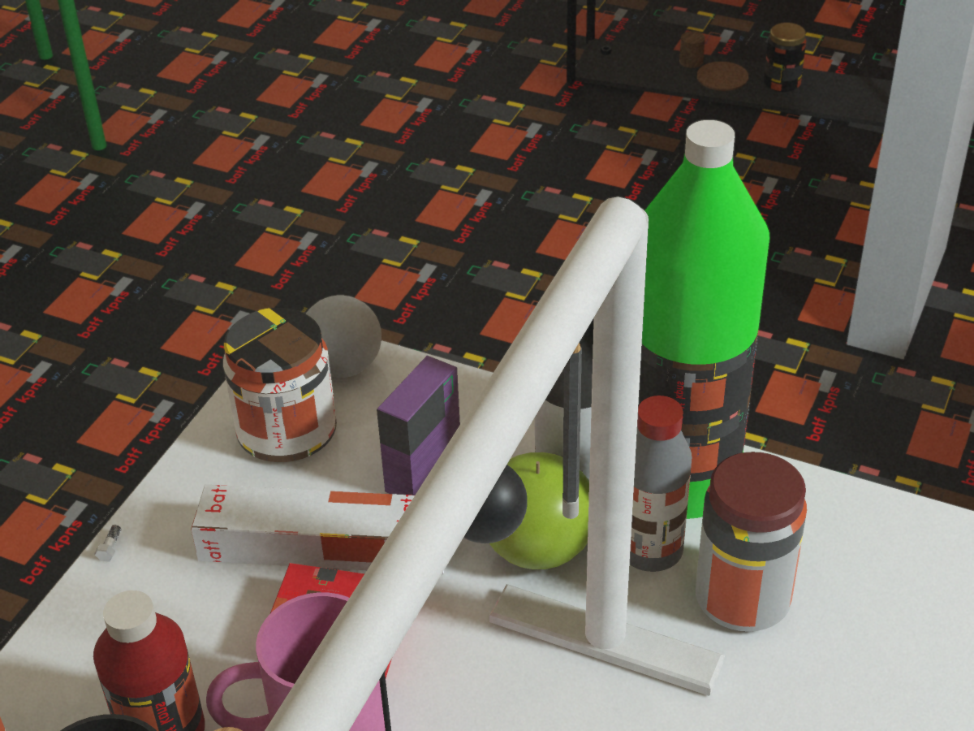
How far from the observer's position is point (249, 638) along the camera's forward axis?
3.566 ft

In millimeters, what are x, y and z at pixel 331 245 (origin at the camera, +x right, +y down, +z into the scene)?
(-277, -213, 2789)

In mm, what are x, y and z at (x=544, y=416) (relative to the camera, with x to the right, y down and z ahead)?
(41, 36, 1125)

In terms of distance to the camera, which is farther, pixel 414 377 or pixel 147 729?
pixel 414 377

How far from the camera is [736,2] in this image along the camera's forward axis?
3.380 meters

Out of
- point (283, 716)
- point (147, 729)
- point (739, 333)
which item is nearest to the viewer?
point (283, 716)

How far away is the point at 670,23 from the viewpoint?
3322 mm

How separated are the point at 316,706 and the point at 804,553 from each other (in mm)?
616

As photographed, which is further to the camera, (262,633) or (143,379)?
(143,379)

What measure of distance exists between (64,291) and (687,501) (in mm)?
1847

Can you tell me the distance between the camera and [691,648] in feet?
3.466

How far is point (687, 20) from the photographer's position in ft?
10.927

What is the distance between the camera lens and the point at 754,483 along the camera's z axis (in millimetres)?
1023

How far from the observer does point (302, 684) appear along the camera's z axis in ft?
1.967

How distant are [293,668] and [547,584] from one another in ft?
0.647

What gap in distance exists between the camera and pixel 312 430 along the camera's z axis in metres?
1.194

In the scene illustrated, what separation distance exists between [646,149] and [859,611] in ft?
6.501

